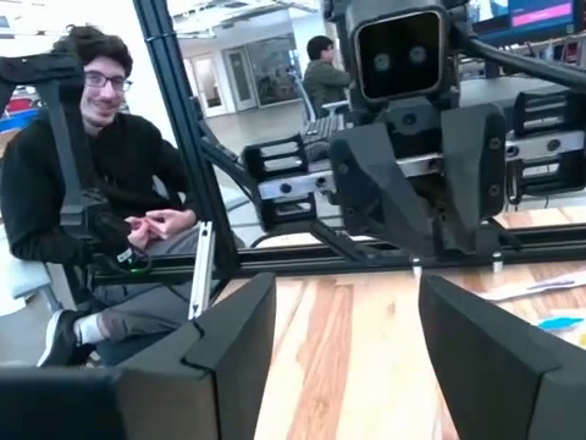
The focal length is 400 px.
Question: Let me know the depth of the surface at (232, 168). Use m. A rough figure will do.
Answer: 0.58 metres

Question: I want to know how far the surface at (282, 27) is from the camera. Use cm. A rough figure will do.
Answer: 440 centimetres

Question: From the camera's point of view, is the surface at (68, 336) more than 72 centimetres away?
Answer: Yes

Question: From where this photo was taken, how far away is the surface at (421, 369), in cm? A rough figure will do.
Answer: 39 centimetres

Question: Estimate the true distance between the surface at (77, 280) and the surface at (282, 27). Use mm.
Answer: 3905 millimetres

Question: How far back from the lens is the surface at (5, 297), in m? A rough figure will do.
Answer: 2.41 metres

